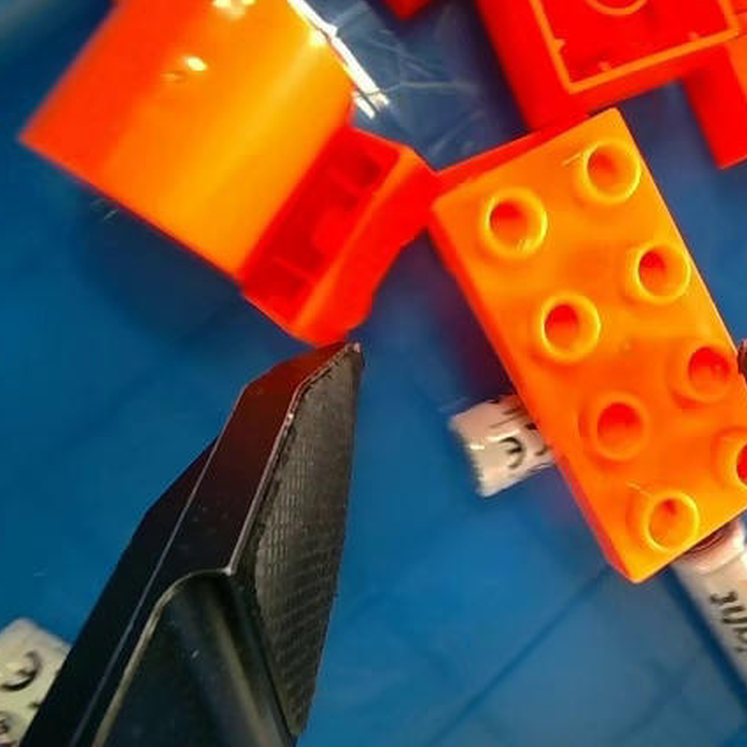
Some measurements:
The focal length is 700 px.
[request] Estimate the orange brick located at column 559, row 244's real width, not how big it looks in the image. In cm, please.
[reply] 3.4 cm
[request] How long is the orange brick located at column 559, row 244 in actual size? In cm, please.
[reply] 6.6 cm
